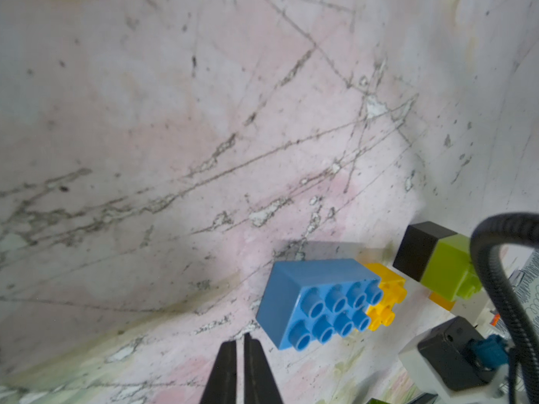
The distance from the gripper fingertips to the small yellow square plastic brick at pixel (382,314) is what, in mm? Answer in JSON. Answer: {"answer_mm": 101}
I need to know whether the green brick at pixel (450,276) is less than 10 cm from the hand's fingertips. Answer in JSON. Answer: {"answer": false}
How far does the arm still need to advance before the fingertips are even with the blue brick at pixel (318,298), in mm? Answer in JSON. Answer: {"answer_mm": 17}
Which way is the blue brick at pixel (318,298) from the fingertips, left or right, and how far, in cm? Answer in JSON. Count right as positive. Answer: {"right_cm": 3.2}
